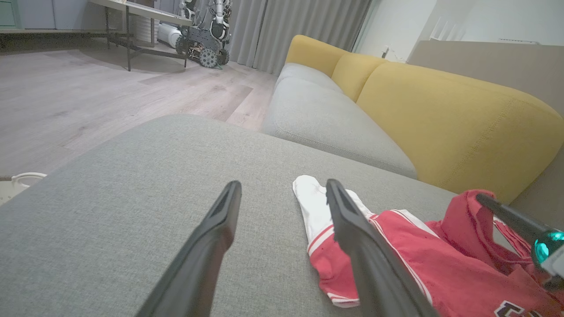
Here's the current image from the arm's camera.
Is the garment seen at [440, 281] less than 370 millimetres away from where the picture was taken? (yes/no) yes
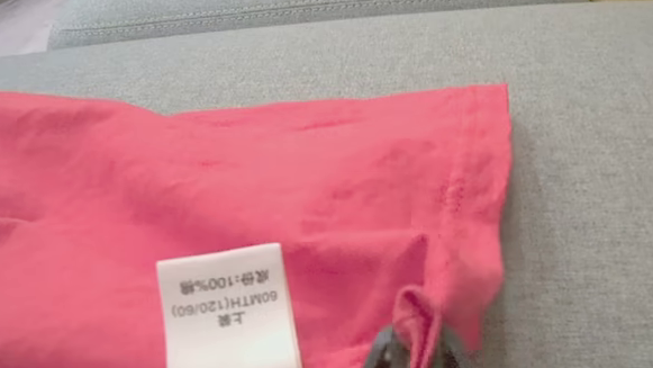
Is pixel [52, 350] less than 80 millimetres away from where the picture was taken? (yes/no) no
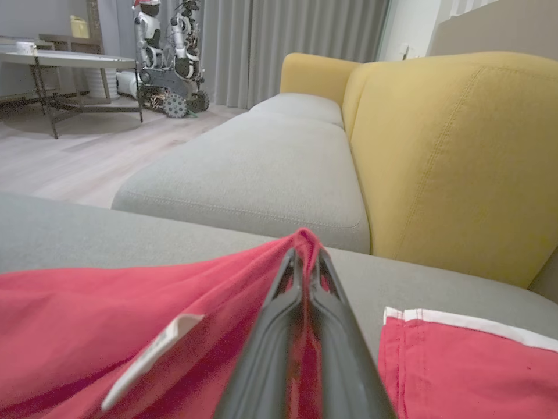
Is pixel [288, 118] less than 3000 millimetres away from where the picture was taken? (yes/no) yes
